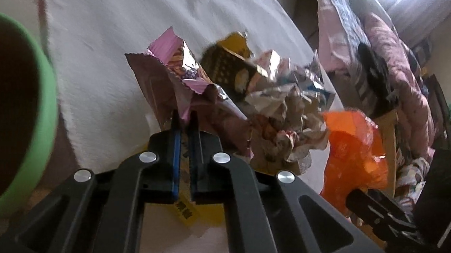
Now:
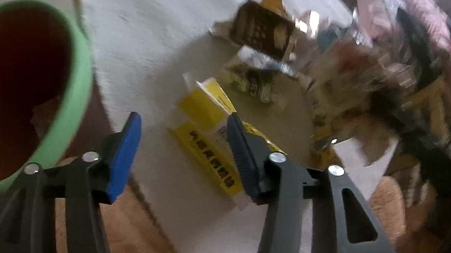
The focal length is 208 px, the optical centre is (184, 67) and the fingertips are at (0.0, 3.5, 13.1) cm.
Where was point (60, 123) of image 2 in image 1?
[33, 153]
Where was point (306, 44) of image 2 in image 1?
[265, 86]
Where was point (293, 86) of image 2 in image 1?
[248, 133]
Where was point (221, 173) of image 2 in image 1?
[179, 206]
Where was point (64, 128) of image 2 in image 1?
[37, 158]
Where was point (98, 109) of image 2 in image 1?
[64, 143]
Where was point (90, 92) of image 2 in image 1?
[56, 124]
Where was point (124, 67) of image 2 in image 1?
[88, 102]
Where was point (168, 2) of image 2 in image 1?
[133, 32]
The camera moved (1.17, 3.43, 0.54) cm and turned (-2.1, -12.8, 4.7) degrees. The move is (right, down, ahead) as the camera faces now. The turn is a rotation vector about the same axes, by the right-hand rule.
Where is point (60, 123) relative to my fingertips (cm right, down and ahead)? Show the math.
In image 1: (33, 153)
Lens distortion: too large to triangulate
Depth by eye: about 13.9 cm
Right of the camera: about -9.8 cm
Down from the camera: about 4.4 cm
From the fingertips = (right, down, depth) - fingertips = (-9.8, 4.4, 13.9) - (0.0, 3.5, 13.1) = (-9.8, 0.9, 0.8) cm
Is that point where the fingertips would close? no
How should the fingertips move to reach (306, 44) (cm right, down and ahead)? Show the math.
In image 1: (265, 86)
Lens distortion: too large to triangulate
Depth by eye: about 24.1 cm
Right of the camera: about 16.2 cm
Down from the camera: about -3.1 cm
From the fingertips = (right, down, depth) - fingertips = (16.2, -3.1, 24.1) - (0.0, 3.5, 13.1) = (16.2, -6.6, 11.0) cm
Is that point where the fingertips would close? no
